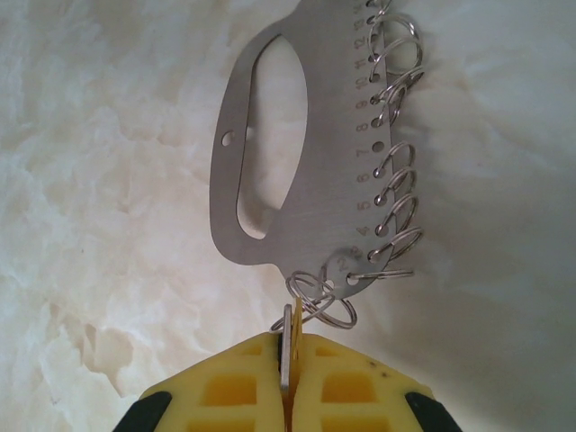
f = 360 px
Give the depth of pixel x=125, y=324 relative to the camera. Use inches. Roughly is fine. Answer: It's roughly 7 in from the lens.
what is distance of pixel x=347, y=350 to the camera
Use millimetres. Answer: Pixel x=347, y=350 sits about 80 mm away.
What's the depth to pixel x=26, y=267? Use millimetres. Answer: The camera is 227 mm from pixel x=26, y=267.
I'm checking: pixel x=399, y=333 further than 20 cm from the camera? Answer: no
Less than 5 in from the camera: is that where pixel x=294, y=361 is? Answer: yes
